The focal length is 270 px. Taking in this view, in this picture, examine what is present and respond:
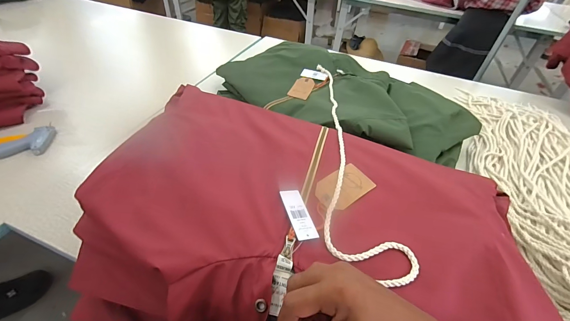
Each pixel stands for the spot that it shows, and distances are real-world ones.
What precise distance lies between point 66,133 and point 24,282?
2.670ft

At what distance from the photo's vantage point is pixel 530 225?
0.563 m

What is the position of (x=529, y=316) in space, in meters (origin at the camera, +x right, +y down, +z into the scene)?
(0.283, 0.180, 0.315)

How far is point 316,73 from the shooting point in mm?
818

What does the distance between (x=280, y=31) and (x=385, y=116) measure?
225.0 cm

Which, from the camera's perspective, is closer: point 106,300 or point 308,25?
point 106,300

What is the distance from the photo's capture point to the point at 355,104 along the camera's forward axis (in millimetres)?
675

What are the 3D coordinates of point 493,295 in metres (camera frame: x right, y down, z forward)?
(0.253, 0.163, 0.329)

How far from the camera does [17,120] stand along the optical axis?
71.5 cm

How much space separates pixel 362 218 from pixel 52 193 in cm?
60.2

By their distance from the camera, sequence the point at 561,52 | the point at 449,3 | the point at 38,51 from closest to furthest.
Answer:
the point at 561,52 < the point at 38,51 < the point at 449,3

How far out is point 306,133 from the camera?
513mm

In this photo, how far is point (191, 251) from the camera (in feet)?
1.050

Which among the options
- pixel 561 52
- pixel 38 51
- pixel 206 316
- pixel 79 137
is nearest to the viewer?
pixel 206 316

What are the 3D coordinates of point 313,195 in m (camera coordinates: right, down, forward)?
(0.043, 0.053, 0.414)

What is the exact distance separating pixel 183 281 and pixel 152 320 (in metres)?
0.150

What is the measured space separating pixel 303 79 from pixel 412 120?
12.96 inches

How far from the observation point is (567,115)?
0.967 meters

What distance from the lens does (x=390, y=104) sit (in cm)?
70.7

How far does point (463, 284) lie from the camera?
1.104ft

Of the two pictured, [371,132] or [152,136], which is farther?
[371,132]

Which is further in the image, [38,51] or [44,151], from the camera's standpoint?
[38,51]

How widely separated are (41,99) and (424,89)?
110.4 cm
